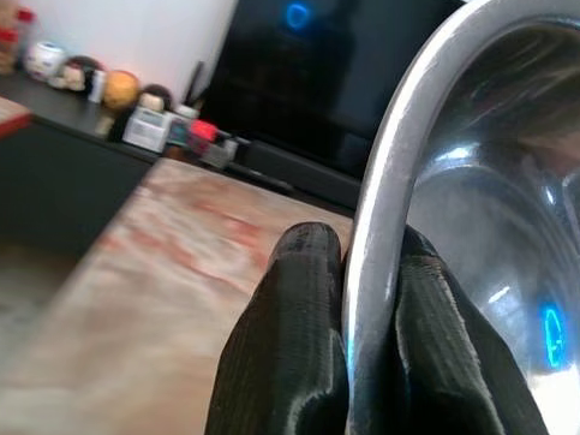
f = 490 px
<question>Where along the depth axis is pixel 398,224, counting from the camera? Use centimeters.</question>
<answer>7</answer>
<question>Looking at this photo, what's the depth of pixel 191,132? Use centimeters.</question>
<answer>130</answer>
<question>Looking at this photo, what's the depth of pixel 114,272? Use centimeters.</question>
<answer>42</answer>
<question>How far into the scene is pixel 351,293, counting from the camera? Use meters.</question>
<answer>0.07</answer>
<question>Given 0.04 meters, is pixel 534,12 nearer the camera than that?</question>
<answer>no</answer>
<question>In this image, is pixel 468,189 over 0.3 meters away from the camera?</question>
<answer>no</answer>
